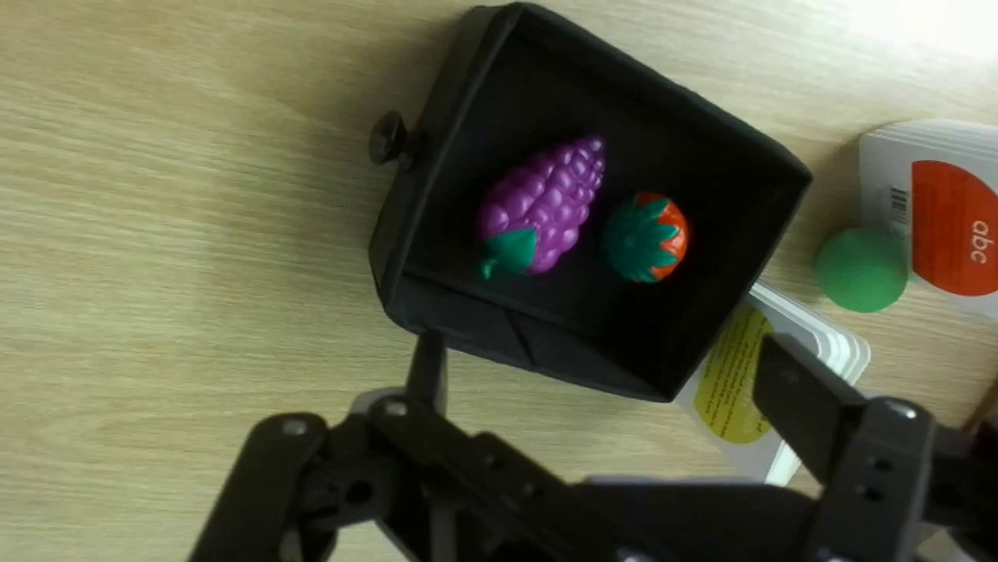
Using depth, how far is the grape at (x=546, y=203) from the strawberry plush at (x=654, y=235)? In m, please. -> The distance is about 0.061 m.
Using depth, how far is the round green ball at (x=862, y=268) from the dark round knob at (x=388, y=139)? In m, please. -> The distance is about 0.291 m.
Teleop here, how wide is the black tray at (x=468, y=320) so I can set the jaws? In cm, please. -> 18.3 cm or so.
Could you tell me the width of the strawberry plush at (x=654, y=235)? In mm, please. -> Approximately 45 mm.
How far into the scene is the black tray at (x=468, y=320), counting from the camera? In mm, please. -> It's about 285 mm away.
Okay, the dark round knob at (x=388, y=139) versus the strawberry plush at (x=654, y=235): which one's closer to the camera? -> I'd say the dark round knob.
